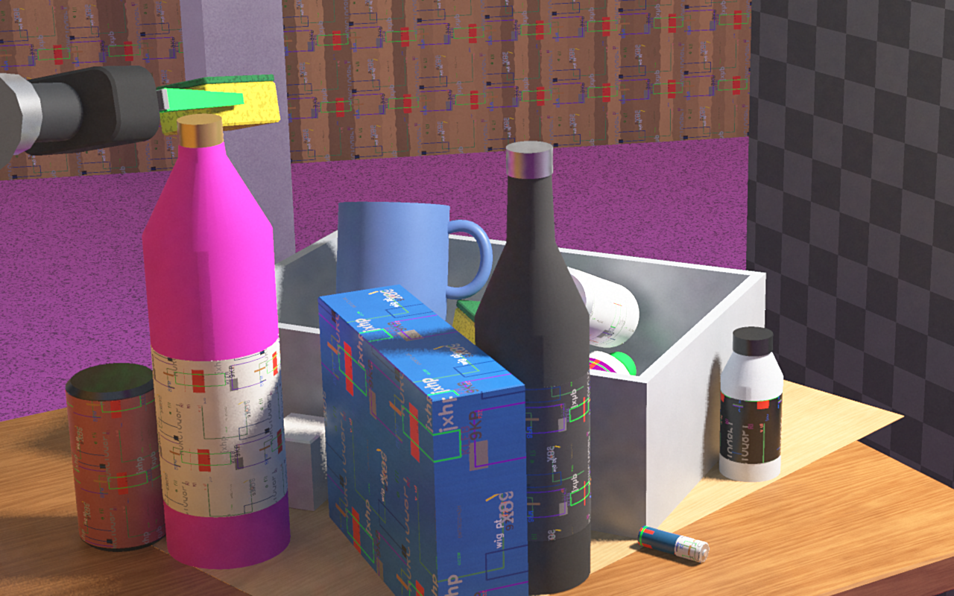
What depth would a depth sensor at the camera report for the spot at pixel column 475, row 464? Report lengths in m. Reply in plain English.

Depth: 1.25 m.

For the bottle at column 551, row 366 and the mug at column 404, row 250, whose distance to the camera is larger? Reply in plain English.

Looks like the mug.

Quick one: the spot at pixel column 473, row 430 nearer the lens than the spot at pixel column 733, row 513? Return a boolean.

true

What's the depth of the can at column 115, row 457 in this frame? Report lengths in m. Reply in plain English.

The can at column 115, row 457 sits about 1.40 m away.

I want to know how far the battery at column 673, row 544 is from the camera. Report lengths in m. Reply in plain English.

The battery at column 673, row 544 sits about 1.39 m away.

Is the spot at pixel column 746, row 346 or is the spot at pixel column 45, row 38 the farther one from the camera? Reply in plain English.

The spot at pixel column 45, row 38 is deeper.

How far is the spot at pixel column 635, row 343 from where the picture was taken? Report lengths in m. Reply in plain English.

Maybe 1.67 m.

